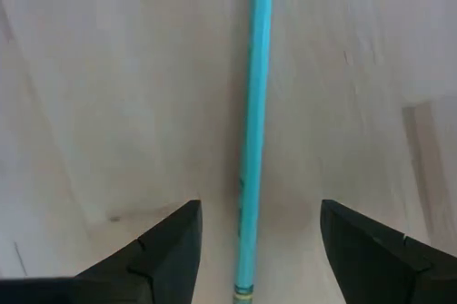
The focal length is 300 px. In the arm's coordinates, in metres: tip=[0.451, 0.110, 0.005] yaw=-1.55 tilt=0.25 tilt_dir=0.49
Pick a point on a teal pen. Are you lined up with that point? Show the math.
Teal pen: at (253, 136)
Where the gripper would land: (269, 204)
Error right in the picture ≈ -0.006 m
Error up in the picture ≈ 0.027 m
Picture right, in the arm's axes = (cos(yaw), sin(yaw)) = (cos(-1.55), sin(-1.55)) = (0.021, -1.000)
Picture up, in the arm's axes = (-sin(yaw), cos(yaw)) = (1.000, 0.021)
Move = error right × picture right + error up × picture up = -0.006 × (0.021, -1.000) + 0.027 × (1.000, 0.021) = (0.027, 0.007) m
New position = tip + move = (0.451, 0.110) + (0.027, 0.007) = (0.478, 0.117) m
Length of the move = √(0.027² + 0.007²) = 0.028 m
Lined up (within 0.02 m)? 0.028 ≥ 0.02, so no
